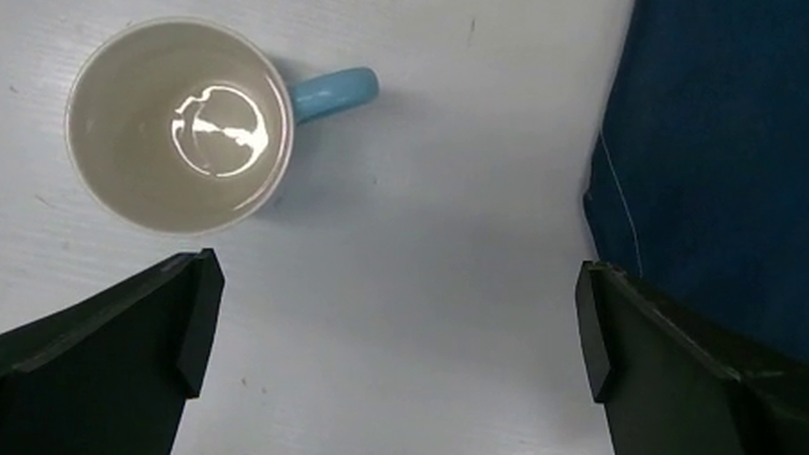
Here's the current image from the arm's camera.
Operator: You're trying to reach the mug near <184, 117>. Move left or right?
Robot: left
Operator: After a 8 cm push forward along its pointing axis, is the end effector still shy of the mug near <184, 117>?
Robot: yes
